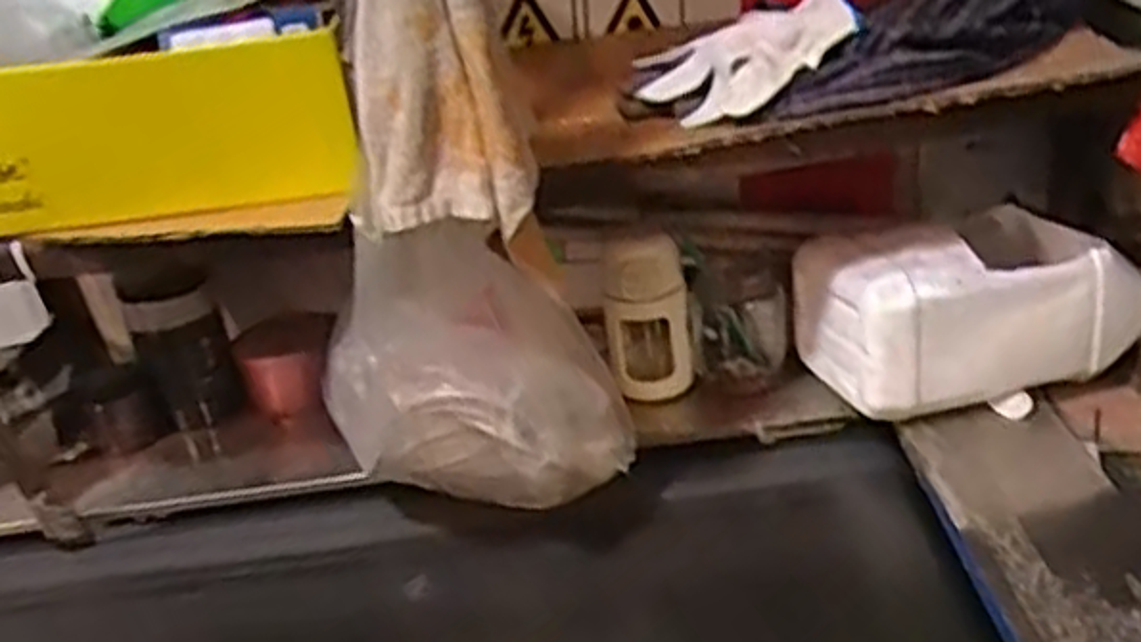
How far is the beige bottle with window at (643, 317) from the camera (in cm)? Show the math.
Endpoints: (640, 235), (656, 402)
True size ≈ 15.1 cm
Apparent size = √((656 - 640)² + (402 - 235)²) = 168 px
Focal length ≈ 1160 px
Distance = focal length · true size / apparent size = 1160 · 15.1 / 168 = 104.3 cm
